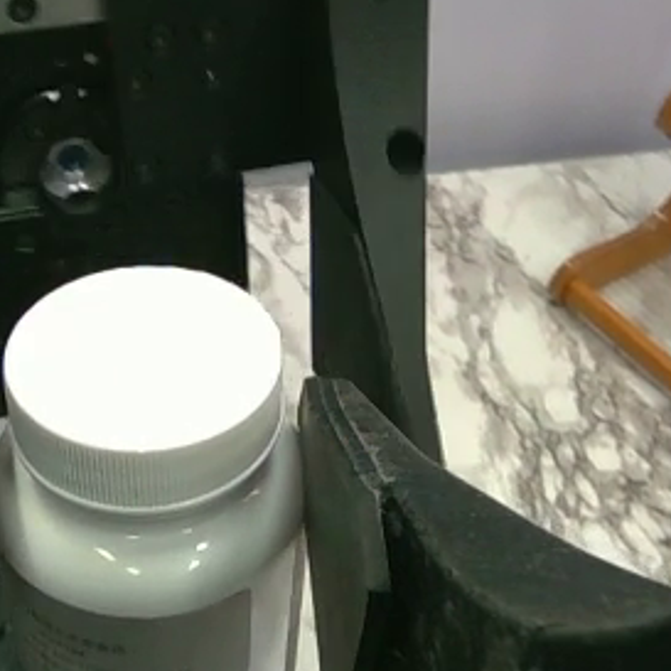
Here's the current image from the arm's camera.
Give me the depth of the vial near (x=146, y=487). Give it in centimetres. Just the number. 12
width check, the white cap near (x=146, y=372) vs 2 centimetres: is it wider yep
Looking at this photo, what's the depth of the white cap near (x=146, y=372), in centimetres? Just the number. 13
